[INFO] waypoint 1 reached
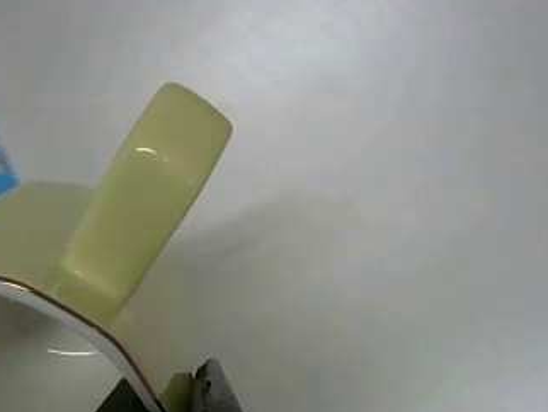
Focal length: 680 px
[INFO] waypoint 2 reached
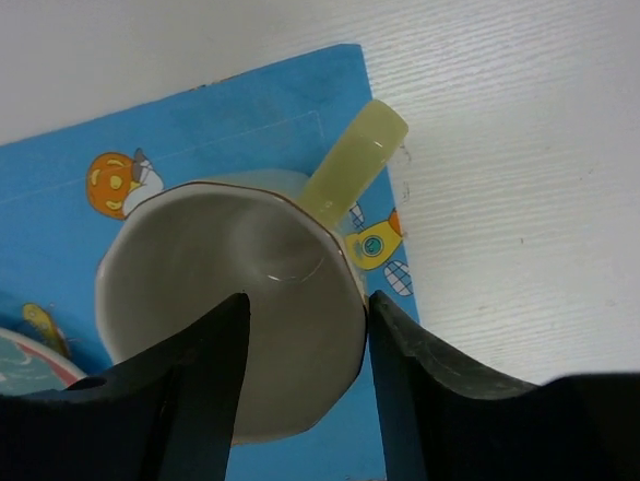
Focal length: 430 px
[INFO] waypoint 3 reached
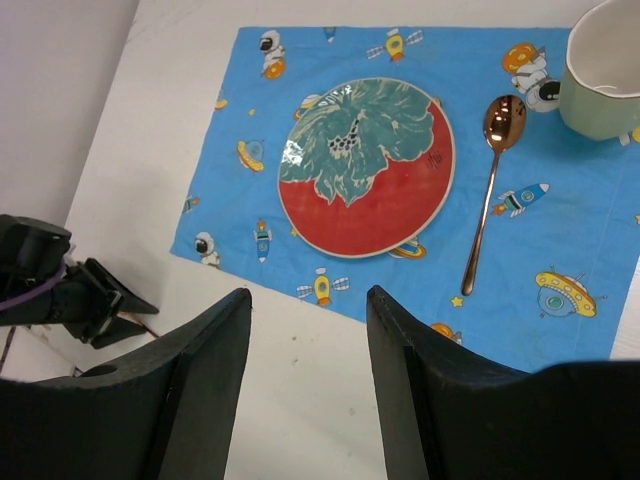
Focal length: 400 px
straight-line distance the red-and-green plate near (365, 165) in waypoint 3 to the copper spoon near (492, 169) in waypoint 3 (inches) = 5.5
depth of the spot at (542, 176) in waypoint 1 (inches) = 11.7
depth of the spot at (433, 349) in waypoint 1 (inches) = 11.9
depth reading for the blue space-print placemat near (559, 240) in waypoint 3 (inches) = 14.8
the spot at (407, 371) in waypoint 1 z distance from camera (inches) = 12.0
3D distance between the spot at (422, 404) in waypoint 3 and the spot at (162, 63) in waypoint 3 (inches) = 29.7
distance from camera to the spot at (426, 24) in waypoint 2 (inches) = 8.1
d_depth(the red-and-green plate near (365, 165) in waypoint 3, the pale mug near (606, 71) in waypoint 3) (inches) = 4.9
